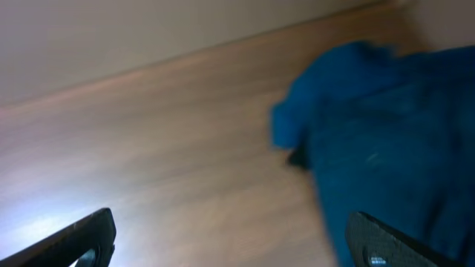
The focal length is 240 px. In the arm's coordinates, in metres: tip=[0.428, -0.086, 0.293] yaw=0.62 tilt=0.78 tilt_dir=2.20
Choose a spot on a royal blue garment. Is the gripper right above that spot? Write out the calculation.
Royal blue garment: at (376, 108)
Going straight down, the gripper lands at: (237, 221)
Error right in the image ≈ 0.236 m
Error up in the image ≈ 0.181 m
Image right, in the arm's axes = (cos(yaw), sin(yaw)) = (cos(0.62), sin(0.62)) = (0.814, 0.581)
Image up, in the arm's axes = (-sin(yaw), cos(yaw)) = (-0.581, 0.814)
Move = error right × image right + error up × image up = 0.236 × (0.814, 0.581) + 0.181 × (-0.581, 0.814) = (0.087, 0.284) m
Target = tip + move = (0.428, -0.086) + (0.087, 0.284) = (0.515, 0.198) m
Distance to move = √(0.087² + 0.284²) = 0.297 m
Lined up (within 0.02 m)? 0.297 ≥ 0.02, so no
